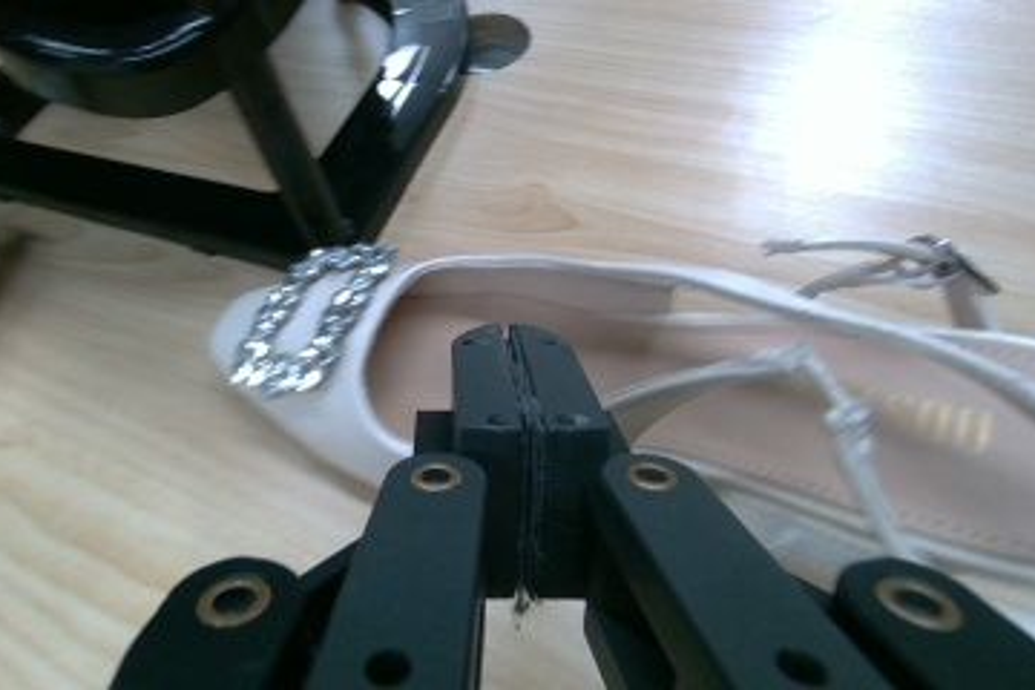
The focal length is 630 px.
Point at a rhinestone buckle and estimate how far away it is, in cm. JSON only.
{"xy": [277, 372], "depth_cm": 17.8}
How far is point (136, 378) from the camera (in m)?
0.24
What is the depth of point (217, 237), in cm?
25.4
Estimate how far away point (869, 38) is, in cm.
26.7
